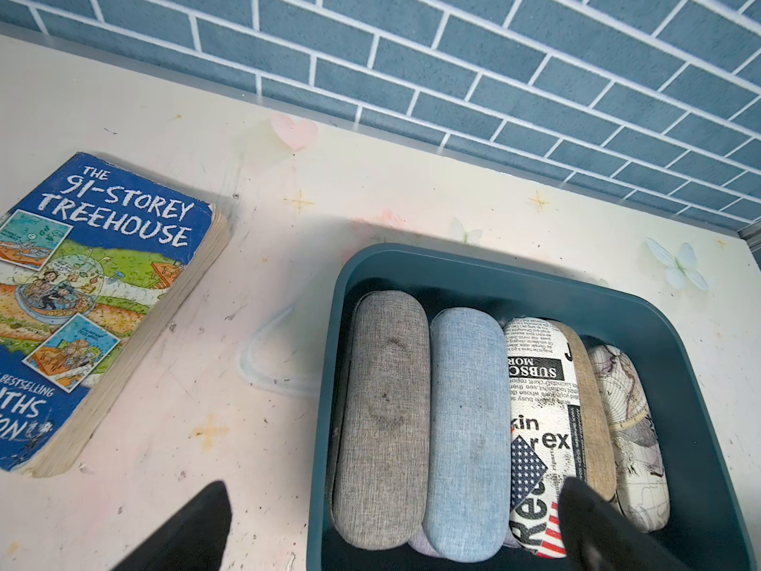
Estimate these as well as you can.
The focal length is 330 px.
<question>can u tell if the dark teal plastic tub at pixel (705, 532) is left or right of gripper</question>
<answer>right</answer>
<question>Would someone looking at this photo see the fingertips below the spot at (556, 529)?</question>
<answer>no</answer>
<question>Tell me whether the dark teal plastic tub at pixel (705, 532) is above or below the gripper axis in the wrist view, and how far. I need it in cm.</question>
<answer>down 20.7</answer>
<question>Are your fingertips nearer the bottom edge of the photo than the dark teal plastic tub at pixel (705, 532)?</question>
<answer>no</answer>
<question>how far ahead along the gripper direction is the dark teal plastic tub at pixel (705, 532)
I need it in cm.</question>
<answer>10.2</answer>
